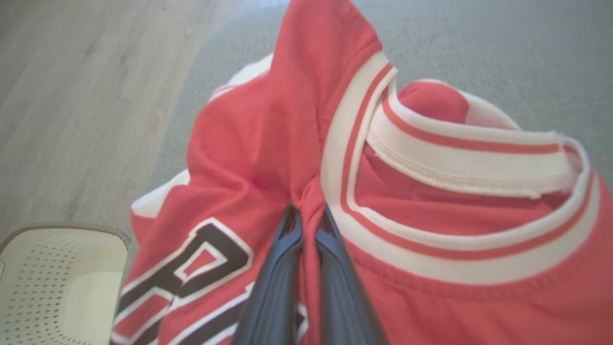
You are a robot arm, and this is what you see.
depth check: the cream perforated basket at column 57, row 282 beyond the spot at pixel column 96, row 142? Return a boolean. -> False
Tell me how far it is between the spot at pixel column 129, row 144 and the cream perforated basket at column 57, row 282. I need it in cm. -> A straight line from the spot at pixel column 129, row 144 to the cream perforated basket at column 57, row 282 would be 37.1 centimeters long.
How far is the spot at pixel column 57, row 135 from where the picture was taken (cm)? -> Looking through the camera, the spot at pixel column 57, row 135 is about 67.9 centimeters away.
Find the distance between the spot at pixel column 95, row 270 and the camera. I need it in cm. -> Relative to the camera, the spot at pixel column 95, row 270 sits at a depth of 51.4 centimeters.
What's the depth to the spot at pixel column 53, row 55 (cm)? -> Along the camera's viewing axis, the spot at pixel column 53, row 55 is 79.9 centimeters out.
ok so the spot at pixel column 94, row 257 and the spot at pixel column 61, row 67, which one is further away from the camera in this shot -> Of the spot at pixel column 94, row 257 and the spot at pixel column 61, row 67, the more distant from the viewpoint is the spot at pixel column 61, row 67.
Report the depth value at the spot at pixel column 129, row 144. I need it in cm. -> The distance from the camera to the spot at pixel column 129, row 144 comes out to 64.4 centimeters.
